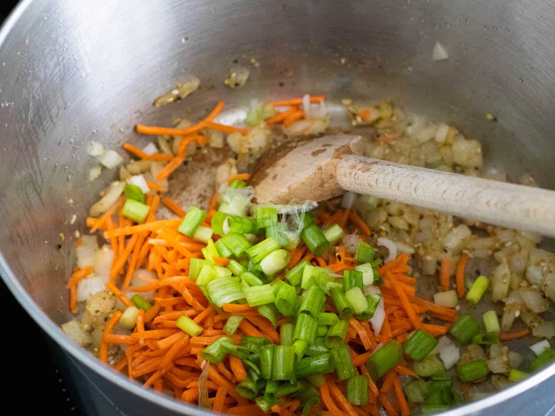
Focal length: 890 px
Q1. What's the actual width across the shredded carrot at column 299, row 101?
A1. Around 0.4 cm.

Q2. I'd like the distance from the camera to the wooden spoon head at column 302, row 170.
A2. Around 46.0 cm.

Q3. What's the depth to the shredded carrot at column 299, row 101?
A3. Around 53.5 cm.

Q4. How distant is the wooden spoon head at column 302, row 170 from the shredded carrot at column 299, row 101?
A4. Around 8.8 cm.

